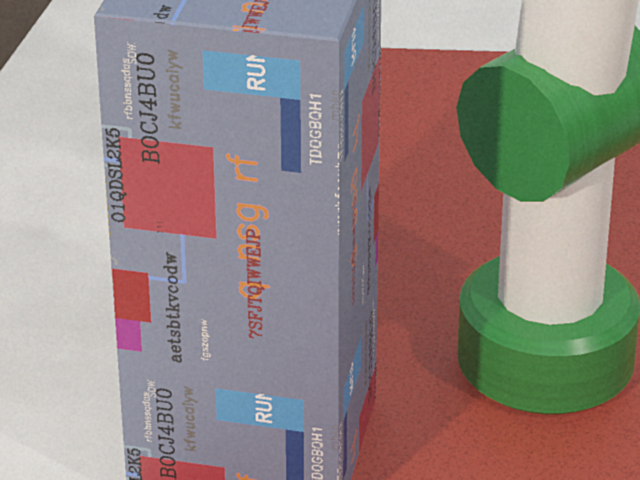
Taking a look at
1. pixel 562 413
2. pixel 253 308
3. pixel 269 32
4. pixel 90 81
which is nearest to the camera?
pixel 269 32

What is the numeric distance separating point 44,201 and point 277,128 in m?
0.29

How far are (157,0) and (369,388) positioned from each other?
7.71 inches

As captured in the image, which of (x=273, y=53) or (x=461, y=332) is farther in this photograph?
(x=461, y=332)

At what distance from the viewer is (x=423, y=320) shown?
88.8cm

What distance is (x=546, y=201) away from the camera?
2.617ft

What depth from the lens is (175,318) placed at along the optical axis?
2.470 ft

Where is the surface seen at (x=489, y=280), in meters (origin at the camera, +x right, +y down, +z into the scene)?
(0.065, 0.016, 0.850)

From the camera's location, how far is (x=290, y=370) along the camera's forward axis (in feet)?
2.48

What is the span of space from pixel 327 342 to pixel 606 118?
128mm

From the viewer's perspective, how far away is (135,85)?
70.3 centimetres

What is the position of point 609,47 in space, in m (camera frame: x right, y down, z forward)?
(0.099, -0.066, 0.761)

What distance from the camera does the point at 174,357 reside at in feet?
2.50

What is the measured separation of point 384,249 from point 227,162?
22.6 centimetres

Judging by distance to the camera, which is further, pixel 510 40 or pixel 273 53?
pixel 510 40

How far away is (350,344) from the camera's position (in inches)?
30.29

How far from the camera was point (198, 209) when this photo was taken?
2.378 ft

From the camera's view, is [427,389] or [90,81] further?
[90,81]

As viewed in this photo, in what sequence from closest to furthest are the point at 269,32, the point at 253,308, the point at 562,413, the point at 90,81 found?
the point at 269,32 → the point at 253,308 → the point at 562,413 → the point at 90,81

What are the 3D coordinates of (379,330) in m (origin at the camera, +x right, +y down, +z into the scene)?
(0.024, 0.036, 0.883)

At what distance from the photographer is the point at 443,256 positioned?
925mm

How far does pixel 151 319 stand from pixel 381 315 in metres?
0.16
